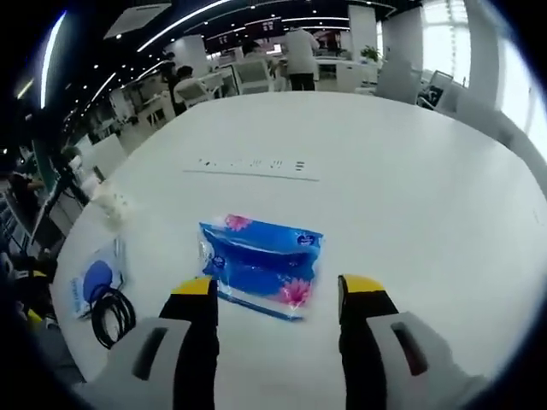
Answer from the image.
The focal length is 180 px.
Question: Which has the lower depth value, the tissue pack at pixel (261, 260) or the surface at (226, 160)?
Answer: The closer one is the tissue pack at pixel (261, 260).

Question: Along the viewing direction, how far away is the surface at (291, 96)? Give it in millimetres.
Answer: 653 mm.

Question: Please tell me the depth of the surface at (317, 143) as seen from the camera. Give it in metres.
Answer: About 0.362 m.

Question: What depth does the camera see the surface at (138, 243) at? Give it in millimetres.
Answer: About 243 mm.

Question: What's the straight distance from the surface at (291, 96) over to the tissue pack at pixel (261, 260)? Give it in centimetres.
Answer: Somewhere around 68.8 cm.

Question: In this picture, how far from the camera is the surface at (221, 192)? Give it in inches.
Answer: About 11.7 in.

